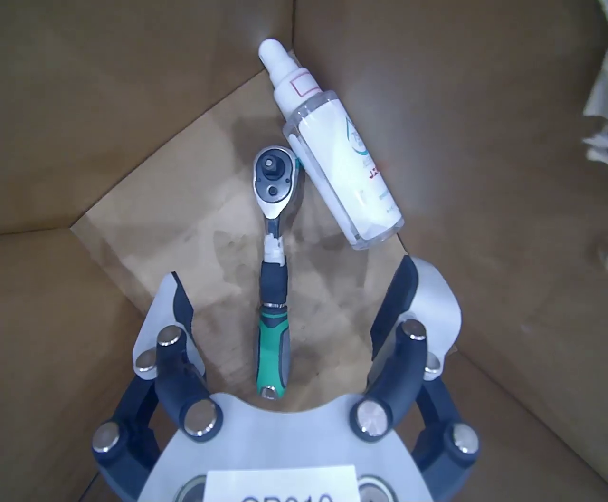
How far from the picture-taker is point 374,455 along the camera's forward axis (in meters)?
0.050

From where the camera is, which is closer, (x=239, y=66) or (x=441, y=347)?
(x=441, y=347)

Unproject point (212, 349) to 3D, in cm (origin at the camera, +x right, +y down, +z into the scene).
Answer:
(-7.9, 8.9, 20.3)

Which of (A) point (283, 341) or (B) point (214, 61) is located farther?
(A) point (283, 341)

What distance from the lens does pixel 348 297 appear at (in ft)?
0.649

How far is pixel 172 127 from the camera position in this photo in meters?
0.150

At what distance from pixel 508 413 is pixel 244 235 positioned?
0.243m

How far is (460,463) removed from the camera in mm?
58

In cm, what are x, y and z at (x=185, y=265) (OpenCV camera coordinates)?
(-9.5, 1.4, 18.6)

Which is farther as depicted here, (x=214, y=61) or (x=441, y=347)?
(x=214, y=61)

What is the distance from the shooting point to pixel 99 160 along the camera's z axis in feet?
0.435

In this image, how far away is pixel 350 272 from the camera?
0.634 ft

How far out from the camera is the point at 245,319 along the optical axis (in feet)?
0.651

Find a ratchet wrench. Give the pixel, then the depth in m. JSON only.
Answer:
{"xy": [274, 352], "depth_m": 0.169}

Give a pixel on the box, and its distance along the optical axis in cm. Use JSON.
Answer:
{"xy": [119, 96], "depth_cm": 10.1}

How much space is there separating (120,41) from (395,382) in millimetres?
150

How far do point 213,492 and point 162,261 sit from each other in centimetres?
17.5

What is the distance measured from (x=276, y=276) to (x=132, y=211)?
126 millimetres

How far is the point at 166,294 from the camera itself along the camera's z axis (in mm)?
99

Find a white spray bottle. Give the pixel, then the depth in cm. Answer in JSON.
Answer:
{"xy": [339, 161], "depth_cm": 14.0}
